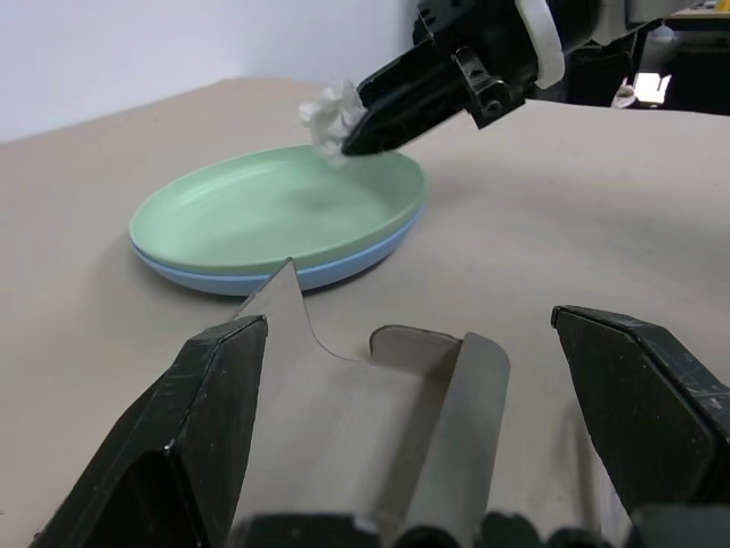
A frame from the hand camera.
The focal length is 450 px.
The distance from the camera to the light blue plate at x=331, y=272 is 24.3 centimeters.
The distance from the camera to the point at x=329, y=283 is 24.5 centimeters.
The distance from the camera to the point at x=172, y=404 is 6.4 centimeters.
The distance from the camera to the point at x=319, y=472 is 16.1 centimeters.
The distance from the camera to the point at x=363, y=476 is 15.9 centimeters.
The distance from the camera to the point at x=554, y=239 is 28.1 centimeters.
